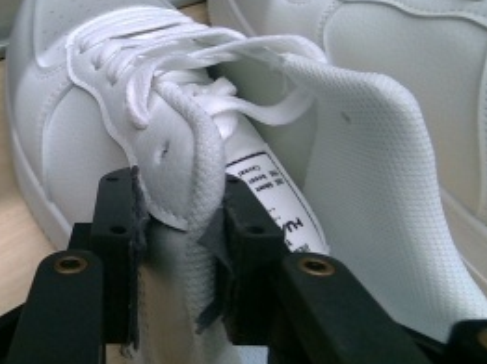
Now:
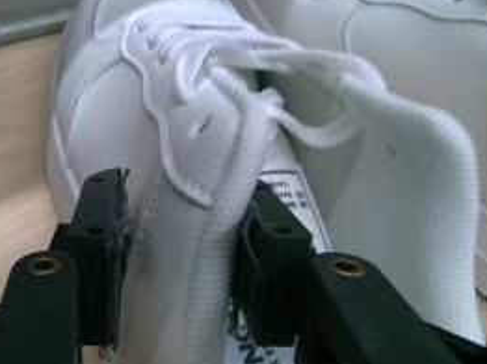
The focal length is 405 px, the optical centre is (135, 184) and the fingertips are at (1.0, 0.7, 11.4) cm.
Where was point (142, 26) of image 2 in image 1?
[83, 46]
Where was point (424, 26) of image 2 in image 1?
[402, 25]
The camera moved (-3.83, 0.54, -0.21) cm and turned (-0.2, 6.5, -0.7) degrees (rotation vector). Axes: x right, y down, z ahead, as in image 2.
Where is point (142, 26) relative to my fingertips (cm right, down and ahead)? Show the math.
In image 1: (83, 46)
Lens distortion: small
Corrected for the turn = (83, 46) rotated by (0.2, -6.5, 0.7) degrees = (37, 41)
Shift in x = 37 − 142 = -105 px
Pixels from centre = 37 − 135 = -98 px
Depth = (focal length × move right − pixels from centre × move ahead) ÷ shift = (405 × (-3.83) − (-98) × (-0.21)) ÷ (-105) = (-1551.15 − 20.58) ÷ (-105) = -1571.73 ÷ (-105) = 15.0 cm
Right of the camera = (x − centre x) × depth ÷ focal length = (142 − 135) × 15.0 ÷ 405 = 0.3 cm
Down from the camera = (y − centre y) × depth ÷ focal length = (26 − 184) × 15.0 ÷ 405 = -5.9 cm
From the fingertips = (right, down, depth) − fingertips = (0.3, -5.9, 15.0) − (1.0, 0.7, 11.4) = (-0.7, -6.6, 3.6) cm
Between the fingers? no
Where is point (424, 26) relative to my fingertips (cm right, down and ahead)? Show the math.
In image 1: (402, 25)
Lens distortion: small
Corrected for the turn = (402, 25) rotated by (0.2, -6.5, 0.7) degrees = (342, 36)
Shift in x = 342 − 424 = -82 px
Pixels from centre = 342 − 135 = 207 px
Depth = (focal length × move right − pixels from centre × move ahead) ÷ shift = (405 × (-3.83) − 207 × (-0.21)) ÷ (-82) = (-1551.15 − (-43.47)) ÷ (-82) = -1507.68 ÷ (-82) = 18.4 cm
Right of the camera ≈ 13.3 cm
Down from the camera ≈ -7.2 cm
From the fingertips = (right, down, depth) − fingertips = (13.3, -7.2, 18.4) − (1.0, 0.7, 11.4) = (12.3, -7.9, 7.0) cm
Between the fingers? no
